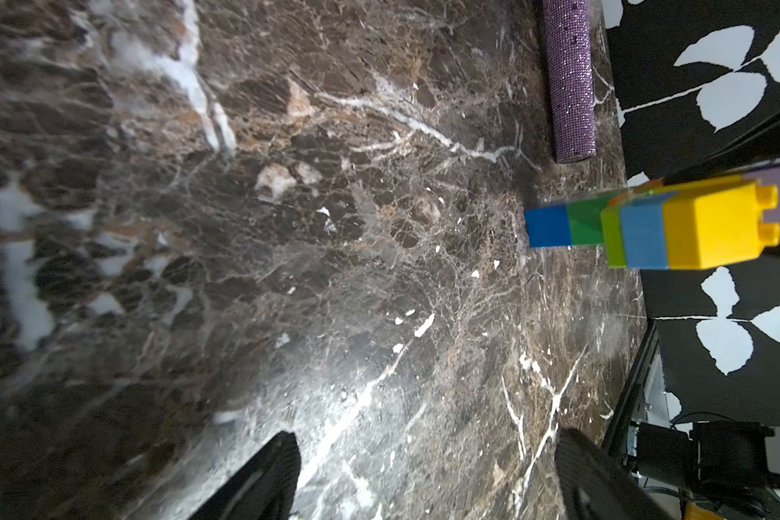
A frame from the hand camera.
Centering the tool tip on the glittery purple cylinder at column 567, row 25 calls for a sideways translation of 13.9 cm right.
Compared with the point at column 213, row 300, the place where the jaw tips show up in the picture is lower.
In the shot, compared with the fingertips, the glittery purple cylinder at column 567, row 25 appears higher.
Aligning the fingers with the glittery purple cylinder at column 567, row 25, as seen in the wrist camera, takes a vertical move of 14.8 cm up.
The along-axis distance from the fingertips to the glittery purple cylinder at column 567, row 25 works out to 30.1 cm.
